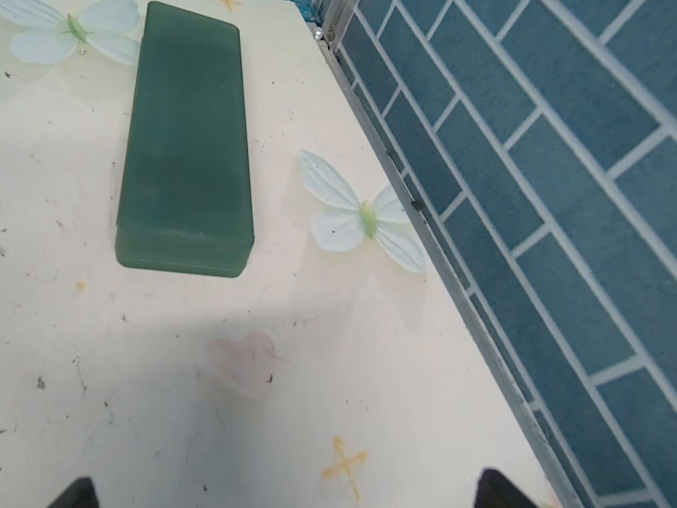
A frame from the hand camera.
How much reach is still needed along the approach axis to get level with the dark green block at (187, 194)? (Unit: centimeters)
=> 15.1 cm
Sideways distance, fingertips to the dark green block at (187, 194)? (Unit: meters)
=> left: 0.046 m
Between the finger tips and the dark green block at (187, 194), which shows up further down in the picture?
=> the finger tips
